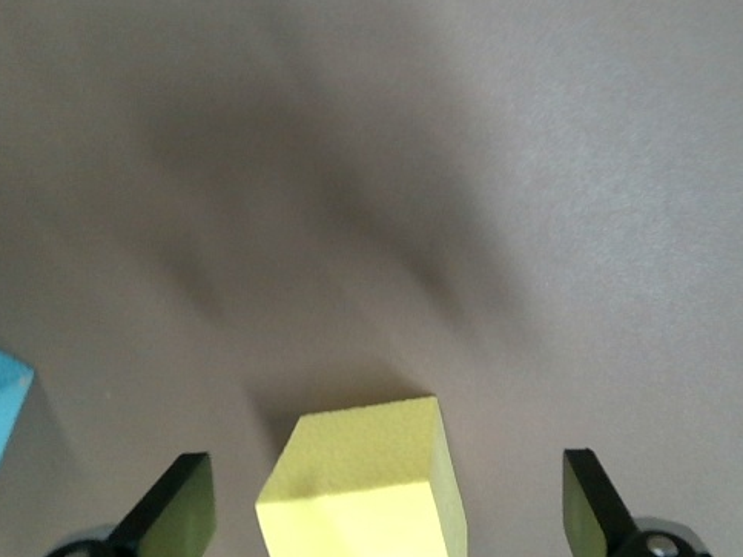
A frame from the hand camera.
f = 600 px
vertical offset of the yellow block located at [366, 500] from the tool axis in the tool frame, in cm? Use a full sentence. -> The up/down move of the end effector in its own frame that lines it up with the yellow block located at [366, 500] is 2.4 centimetres down.
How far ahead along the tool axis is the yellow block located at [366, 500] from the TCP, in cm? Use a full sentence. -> Counting only the direction the gripper points, the yellow block located at [366, 500] is ahead of the jaw tips by 2.0 centimetres.
